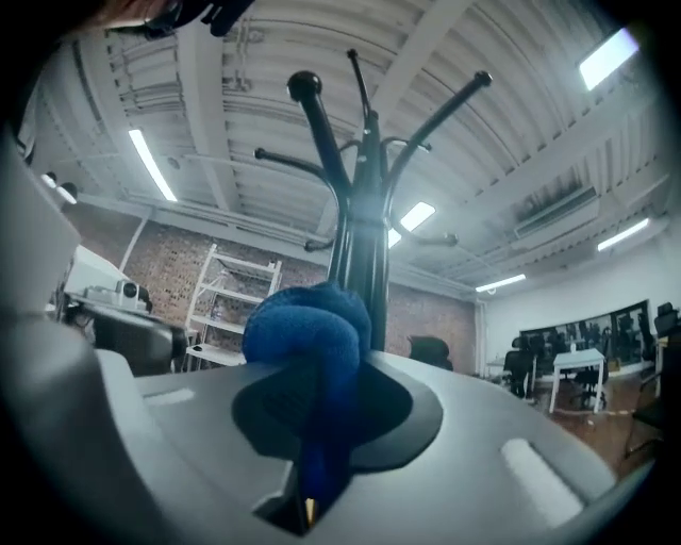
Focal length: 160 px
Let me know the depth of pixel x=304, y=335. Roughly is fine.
Approximately 9 cm.
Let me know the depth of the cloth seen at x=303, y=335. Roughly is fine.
Approximately 9 cm.
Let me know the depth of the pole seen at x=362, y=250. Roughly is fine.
Approximately 15 cm.
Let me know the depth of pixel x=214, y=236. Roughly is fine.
Approximately 238 cm.
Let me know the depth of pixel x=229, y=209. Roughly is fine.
Approximately 210 cm.
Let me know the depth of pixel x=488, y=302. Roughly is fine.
Approximately 359 cm.
